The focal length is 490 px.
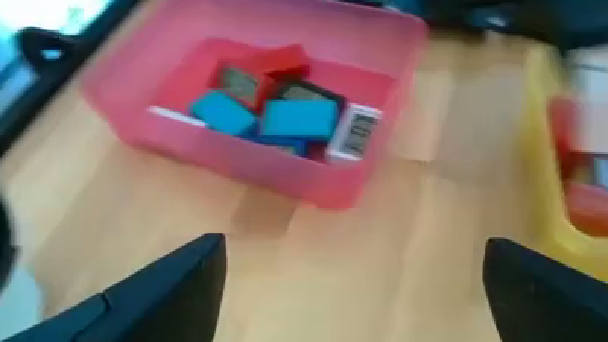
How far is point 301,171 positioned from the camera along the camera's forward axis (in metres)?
0.361

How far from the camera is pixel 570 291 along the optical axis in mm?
77

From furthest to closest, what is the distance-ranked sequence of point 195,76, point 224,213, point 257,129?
point 195,76, point 257,129, point 224,213

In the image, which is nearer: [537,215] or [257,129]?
[537,215]

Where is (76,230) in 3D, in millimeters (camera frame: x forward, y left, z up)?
(404, 187, -49)

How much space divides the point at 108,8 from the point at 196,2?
0.415 feet

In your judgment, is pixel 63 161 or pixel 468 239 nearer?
pixel 468 239

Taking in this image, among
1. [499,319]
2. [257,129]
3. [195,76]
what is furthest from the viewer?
[195,76]

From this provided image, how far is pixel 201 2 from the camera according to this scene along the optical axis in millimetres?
518

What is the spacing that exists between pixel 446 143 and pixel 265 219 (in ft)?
0.560

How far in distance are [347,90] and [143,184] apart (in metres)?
0.209

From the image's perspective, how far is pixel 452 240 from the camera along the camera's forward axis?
37.0 cm

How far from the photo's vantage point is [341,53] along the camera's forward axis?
19.48 inches

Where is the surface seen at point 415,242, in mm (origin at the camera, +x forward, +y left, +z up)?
(372, -84, -54)

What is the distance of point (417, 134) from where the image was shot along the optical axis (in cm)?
43.8

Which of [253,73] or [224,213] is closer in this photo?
[224,213]

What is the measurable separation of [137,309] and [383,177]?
1.162 ft

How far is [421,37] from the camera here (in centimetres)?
43.1

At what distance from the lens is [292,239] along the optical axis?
1.255 feet

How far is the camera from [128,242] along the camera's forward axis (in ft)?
1.289

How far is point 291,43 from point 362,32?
0.270 feet

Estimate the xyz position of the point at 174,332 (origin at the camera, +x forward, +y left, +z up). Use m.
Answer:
(0.078, 0.021, -0.026)

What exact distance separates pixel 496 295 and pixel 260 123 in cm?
36.5
